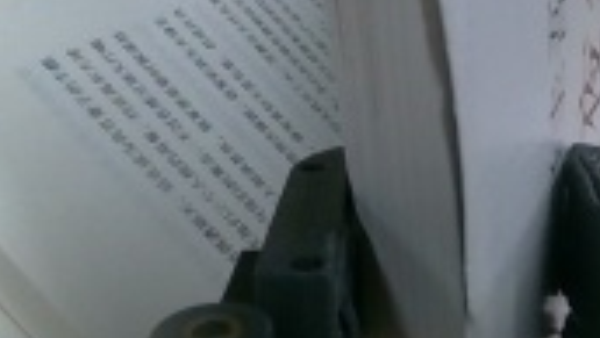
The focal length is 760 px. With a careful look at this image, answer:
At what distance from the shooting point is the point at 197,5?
0.610ft

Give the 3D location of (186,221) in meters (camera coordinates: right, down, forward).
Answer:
(-0.021, 0.010, 0.153)

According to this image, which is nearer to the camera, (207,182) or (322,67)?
(207,182)

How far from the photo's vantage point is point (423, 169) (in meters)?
0.079

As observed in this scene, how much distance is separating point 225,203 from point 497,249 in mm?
85

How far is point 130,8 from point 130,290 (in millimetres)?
67

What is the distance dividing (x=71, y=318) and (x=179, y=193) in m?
0.033

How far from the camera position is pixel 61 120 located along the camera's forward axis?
151 millimetres

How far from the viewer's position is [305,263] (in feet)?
0.248

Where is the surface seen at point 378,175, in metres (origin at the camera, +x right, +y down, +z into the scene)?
(0.009, 0.001, 0.083)

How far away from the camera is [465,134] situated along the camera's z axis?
0.247ft

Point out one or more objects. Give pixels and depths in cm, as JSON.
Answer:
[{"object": "bottom pages", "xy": [186, 113], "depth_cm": 16.7}]

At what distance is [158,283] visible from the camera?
0.144m

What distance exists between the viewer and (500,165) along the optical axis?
0.082 meters

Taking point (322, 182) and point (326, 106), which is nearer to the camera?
point (322, 182)

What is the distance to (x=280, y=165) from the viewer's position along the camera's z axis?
0.172 metres
